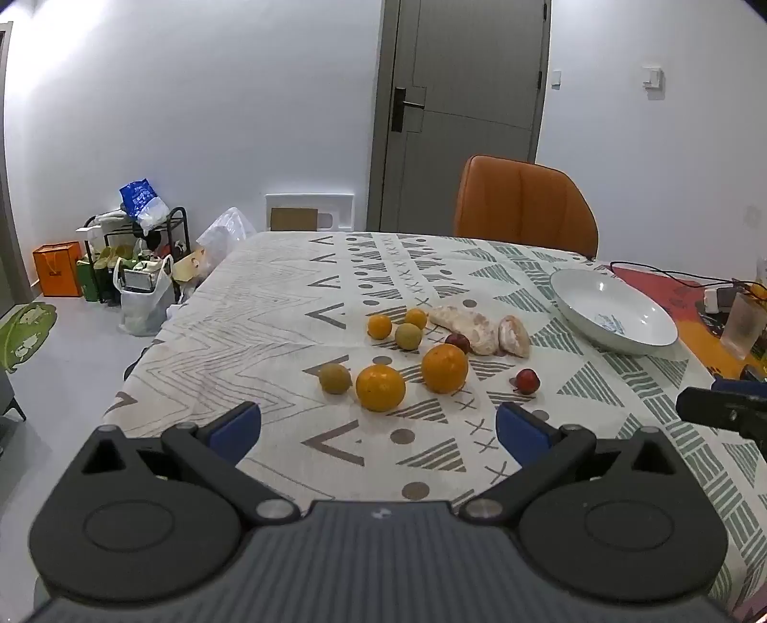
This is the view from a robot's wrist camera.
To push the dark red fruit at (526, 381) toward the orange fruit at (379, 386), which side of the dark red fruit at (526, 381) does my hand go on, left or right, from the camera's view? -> right
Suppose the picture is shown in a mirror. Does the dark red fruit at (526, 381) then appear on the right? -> no
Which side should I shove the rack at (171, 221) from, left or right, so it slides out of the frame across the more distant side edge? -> left
